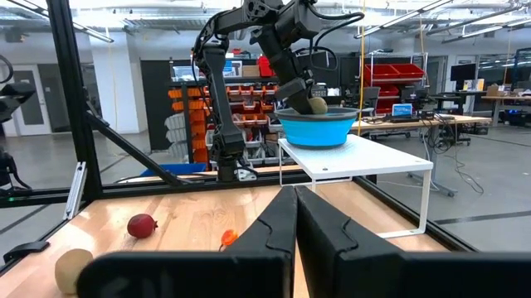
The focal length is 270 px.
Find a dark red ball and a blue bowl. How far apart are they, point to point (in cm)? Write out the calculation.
Dark red ball: at (143, 226), depth: about 50.8 cm
Blue bowl: at (314, 131), depth: about 56.3 cm
Difference across the image: about 38.2 cm
Depth difference = 56.3 - 50.8 = 5.5 cm
Total distance = sqrt(difference across the image^2 + depth difference^2) = sqrt(38.2^2 + 5.5^2) = 38.6 cm
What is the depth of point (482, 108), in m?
5.276
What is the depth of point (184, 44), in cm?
488.5
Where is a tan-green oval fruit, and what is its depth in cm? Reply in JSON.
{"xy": [76, 257], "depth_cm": 38.6}
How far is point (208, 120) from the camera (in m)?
2.629
